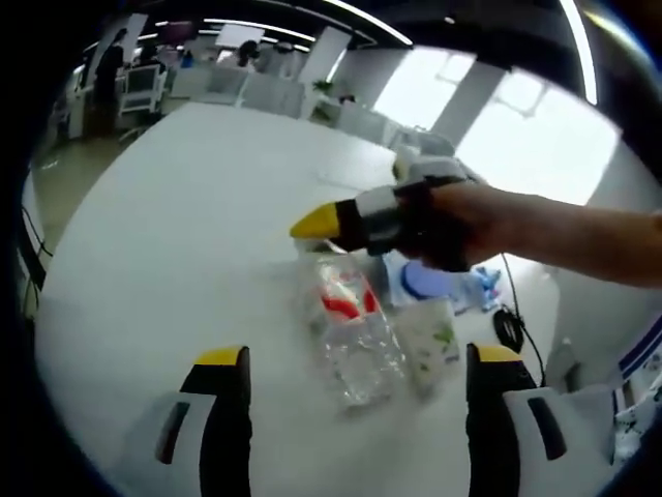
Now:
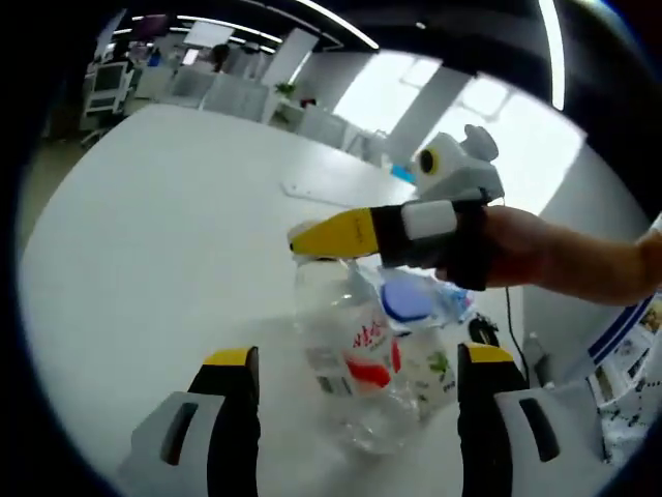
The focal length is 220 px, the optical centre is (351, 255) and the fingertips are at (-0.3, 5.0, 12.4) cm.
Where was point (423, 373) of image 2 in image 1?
[425, 340]
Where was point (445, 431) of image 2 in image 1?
[448, 412]
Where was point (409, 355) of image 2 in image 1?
[412, 323]
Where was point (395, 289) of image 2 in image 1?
[416, 270]
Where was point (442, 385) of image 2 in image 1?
[444, 356]
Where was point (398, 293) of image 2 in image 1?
[419, 274]
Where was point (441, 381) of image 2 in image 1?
[443, 352]
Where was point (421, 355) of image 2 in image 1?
[425, 323]
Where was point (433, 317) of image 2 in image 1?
[454, 300]
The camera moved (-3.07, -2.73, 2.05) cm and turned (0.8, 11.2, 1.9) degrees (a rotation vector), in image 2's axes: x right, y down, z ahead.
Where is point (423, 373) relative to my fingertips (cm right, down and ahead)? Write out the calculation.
In image 1: (425, 340)
Lens distortion: large, but it mostly cancels out here
Corrected for the turn = (425, 340) rotated by (-0.8, -11.2, -1.9) degrees = (382, 338)
Shift in x = 382 - 423 = -41 px
Pixels from centre = 382 - 351 = 31 px
Depth = (focal length * move right - pixels from centre * move ahead) / shift = (220 * (-3.07) - 31 * 2.05) / (-41) = (-675.4 - 63.55) / (-41) = -738.95 / (-41) = 18.0 cm
Right of the camera ~ 6.8 cm
Down from the camera ~ 11.2 cm
Offset = (right, down, depth) - fingertips = (6.8, 11.2, 18.0) - (-0.3, 5.0, 12.4) = (7.1, 6.2, 5.6) cm
Between the fingers? no
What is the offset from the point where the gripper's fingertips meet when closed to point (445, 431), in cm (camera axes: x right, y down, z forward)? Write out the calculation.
In image 1: (448, 412)
Lens distortion: too large to triangulate
Estimated depth ~ 17.6 cm
Right of the camera ~ 10.8 cm
Down from the camera ~ 20.4 cm
Offset = (right, down, depth) - fingertips = (10.8, 20.4, 17.6) - (-0.3, 5.0, 12.4) = (11.1, 15.4, 5.2) cm
Between the fingers? no
